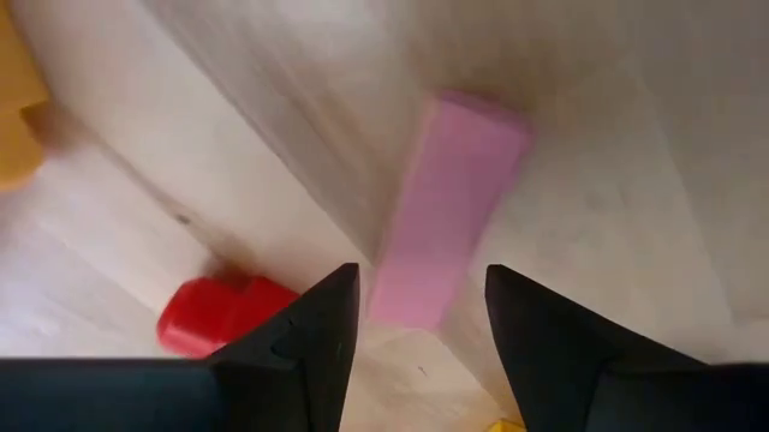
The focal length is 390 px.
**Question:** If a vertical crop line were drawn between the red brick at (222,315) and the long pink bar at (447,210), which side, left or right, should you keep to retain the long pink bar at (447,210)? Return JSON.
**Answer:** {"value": "right"}

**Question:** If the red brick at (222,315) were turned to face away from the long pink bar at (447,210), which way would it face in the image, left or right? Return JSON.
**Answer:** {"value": "left"}

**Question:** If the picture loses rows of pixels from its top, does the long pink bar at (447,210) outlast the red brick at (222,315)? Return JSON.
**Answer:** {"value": "no"}

